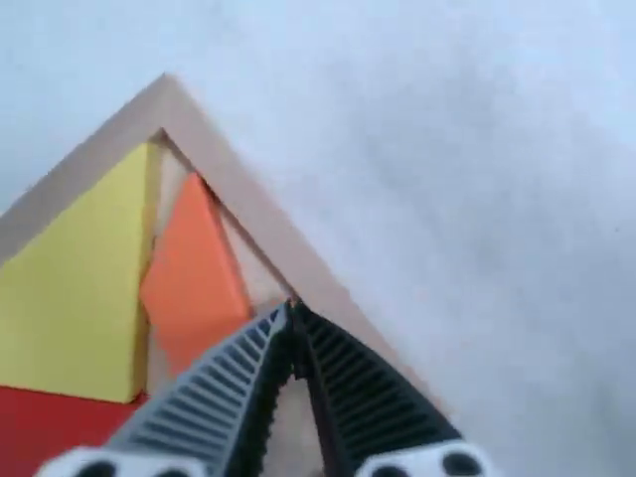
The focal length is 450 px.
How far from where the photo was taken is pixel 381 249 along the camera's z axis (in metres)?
0.114

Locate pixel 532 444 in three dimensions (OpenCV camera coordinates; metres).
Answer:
(0.056, 0.054, 0.118)

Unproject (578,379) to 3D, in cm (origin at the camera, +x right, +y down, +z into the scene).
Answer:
(6.6, 3.5, 11.4)

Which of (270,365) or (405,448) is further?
(270,365)

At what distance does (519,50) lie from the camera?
0.105 meters

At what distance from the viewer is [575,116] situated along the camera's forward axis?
106 millimetres

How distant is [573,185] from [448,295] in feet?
0.130

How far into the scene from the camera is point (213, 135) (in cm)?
11.3

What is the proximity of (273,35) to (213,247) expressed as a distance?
0.054 meters

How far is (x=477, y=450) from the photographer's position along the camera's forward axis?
7.5cm

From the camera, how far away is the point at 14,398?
0.123 meters

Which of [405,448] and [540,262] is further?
[540,262]

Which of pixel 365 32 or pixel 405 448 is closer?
pixel 405 448

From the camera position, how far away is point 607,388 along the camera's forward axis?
113mm

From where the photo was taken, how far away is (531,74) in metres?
0.105

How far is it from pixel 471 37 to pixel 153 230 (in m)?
0.092

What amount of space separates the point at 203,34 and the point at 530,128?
0.270 feet

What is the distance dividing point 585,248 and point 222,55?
10.1cm

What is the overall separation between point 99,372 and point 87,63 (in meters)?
0.080

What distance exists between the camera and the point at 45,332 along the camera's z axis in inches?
4.77

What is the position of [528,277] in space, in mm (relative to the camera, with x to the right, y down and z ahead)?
(52, 9, 112)
